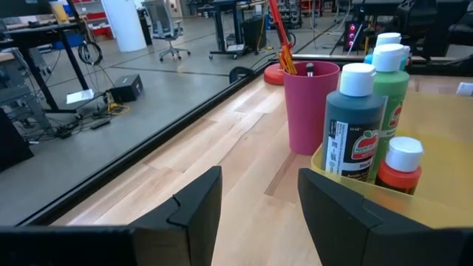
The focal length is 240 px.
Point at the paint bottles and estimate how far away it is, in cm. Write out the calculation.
Location: (355, 126)
Opposite edges: (339, 174), (365, 63)
Size in pixels = √((365 − 339)² + (174 − 63)²) = 114 px
Actual size ≈ 10.6 cm
Depth = focal length × actual size ÷ size in pixels = 240 × 10.6 ÷ 114 = 22.3 cm
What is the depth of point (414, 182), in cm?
21.1
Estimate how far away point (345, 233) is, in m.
0.068
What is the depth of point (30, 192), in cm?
160.2
